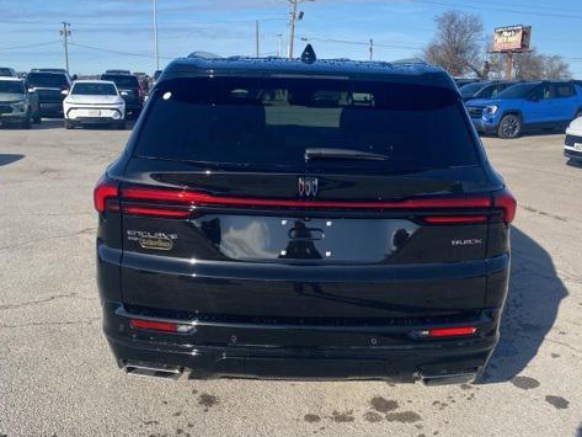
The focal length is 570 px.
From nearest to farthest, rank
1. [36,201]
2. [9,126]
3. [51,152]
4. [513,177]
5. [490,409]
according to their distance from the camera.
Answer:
[490,409] < [36,201] < [513,177] < [51,152] < [9,126]

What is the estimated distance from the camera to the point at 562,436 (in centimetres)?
297

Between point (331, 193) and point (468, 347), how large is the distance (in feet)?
3.34

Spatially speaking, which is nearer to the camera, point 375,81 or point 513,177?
point 375,81

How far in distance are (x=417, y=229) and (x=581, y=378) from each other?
6.15 ft

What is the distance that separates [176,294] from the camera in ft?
8.46

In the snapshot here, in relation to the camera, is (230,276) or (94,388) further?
(94,388)

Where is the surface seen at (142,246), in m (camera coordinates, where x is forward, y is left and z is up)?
(2.61, 0.68, -0.13)

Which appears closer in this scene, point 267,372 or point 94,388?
point 267,372

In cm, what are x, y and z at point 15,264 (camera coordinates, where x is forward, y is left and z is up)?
(546, 261, -43)

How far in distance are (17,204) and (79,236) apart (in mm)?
2076

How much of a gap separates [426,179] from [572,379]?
6.36 ft

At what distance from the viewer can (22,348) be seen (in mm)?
3834

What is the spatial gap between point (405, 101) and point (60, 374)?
2601 millimetres

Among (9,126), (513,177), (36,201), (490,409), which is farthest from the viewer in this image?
(9,126)

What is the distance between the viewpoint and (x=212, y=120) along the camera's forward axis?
9.13 feet

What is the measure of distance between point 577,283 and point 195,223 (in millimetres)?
4121

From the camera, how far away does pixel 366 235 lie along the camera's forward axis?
8.32ft

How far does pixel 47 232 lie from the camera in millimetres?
6571

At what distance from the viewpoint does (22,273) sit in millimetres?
5202

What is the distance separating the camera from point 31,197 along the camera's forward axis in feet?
27.6

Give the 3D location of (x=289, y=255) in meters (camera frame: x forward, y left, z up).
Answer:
(2.54, 0.01, -0.16)

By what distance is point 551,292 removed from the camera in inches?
196
